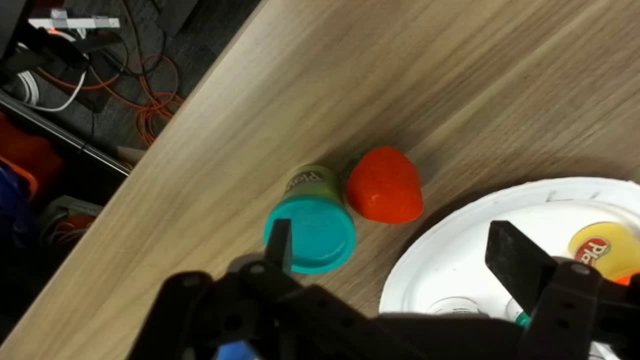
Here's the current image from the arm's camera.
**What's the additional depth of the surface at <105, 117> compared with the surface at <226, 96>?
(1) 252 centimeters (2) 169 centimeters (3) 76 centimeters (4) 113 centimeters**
4

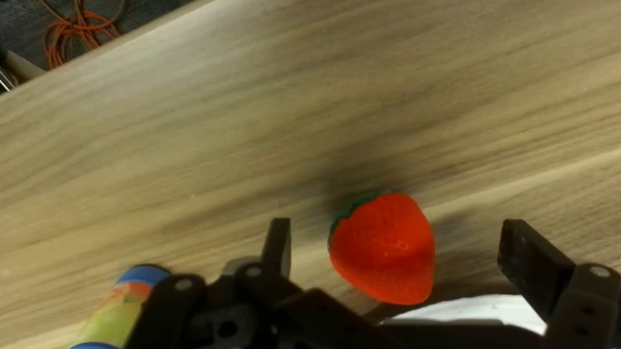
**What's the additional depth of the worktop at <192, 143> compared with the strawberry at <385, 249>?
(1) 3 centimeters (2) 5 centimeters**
1

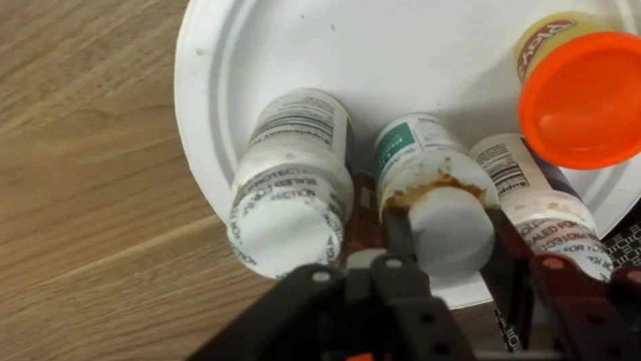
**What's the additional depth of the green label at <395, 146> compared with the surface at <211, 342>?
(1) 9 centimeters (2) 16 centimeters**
1

